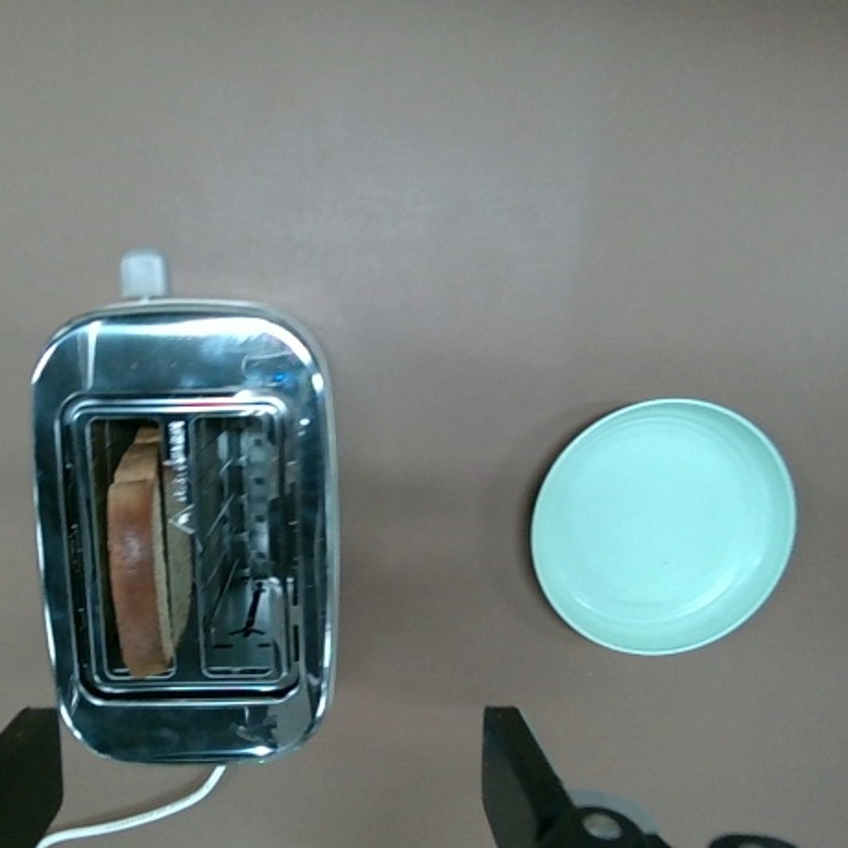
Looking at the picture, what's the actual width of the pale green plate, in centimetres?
The pale green plate measures 19.9cm across.
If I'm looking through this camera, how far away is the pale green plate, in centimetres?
The z-distance from the camera to the pale green plate is 54.7cm.
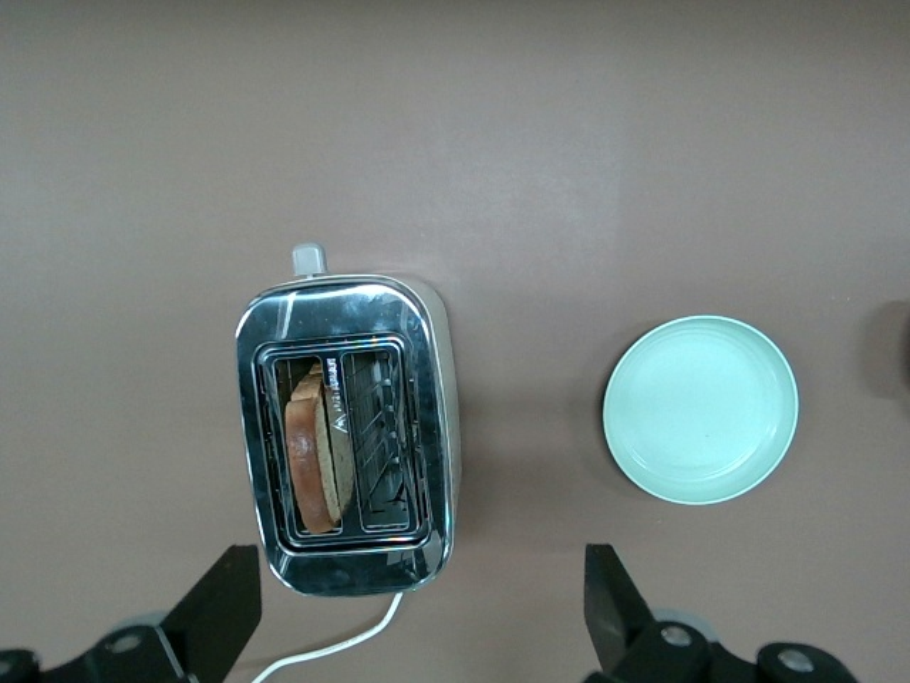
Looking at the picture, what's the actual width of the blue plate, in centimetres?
The blue plate measures 19.8cm across.
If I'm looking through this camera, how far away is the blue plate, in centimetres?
The z-distance from the camera to the blue plate is 57.7cm.
